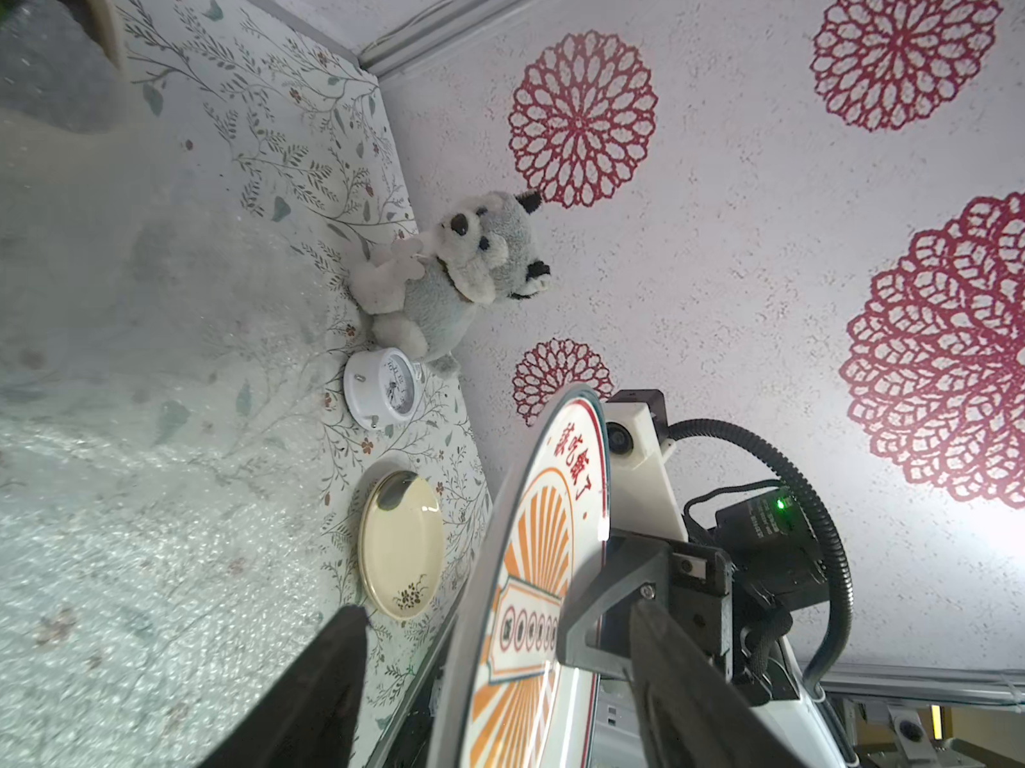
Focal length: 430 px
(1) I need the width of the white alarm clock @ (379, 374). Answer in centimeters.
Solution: 8.6
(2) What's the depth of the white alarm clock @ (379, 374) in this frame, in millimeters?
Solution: 462
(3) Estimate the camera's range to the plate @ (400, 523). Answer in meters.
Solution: 0.515
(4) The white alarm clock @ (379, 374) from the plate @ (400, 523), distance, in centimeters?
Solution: 17.5
